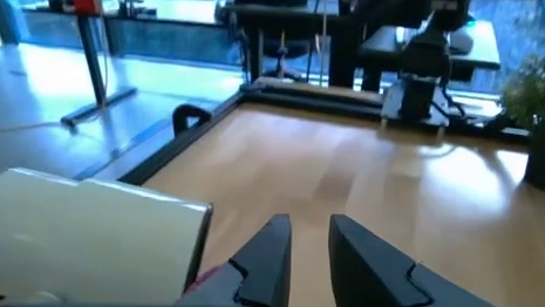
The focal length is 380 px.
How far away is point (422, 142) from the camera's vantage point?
69.4 centimetres

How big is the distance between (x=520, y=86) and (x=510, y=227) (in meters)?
0.20

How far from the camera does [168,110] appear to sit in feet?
9.76

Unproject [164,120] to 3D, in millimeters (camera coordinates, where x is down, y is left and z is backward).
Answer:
(-246, 800, -2825)

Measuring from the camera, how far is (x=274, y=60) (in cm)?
297.5

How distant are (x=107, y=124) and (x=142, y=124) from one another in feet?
0.81

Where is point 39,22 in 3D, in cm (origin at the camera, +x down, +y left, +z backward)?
(-147.2, 263.2, -430.6)

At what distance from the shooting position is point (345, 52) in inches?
42.11

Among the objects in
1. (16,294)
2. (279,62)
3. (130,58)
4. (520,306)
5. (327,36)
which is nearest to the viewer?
(16,294)

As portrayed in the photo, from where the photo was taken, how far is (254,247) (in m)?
0.08

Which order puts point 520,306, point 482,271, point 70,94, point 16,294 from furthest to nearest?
point 70,94 > point 482,271 > point 520,306 > point 16,294

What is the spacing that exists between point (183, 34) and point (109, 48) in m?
0.94

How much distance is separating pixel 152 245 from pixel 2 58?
4874 mm

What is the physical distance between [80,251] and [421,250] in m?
0.37

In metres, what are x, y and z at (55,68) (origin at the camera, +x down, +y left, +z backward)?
(-0.848, 2.168, -3.806)

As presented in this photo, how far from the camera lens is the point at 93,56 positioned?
2.88 metres

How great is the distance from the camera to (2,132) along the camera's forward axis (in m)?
2.54

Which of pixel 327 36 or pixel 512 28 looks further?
pixel 512 28

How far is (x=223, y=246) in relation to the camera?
448 mm

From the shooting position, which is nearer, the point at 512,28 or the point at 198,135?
the point at 198,135

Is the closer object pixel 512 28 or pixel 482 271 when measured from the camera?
pixel 482 271

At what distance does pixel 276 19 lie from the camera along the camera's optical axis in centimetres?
110.7

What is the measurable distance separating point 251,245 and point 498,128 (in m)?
0.75
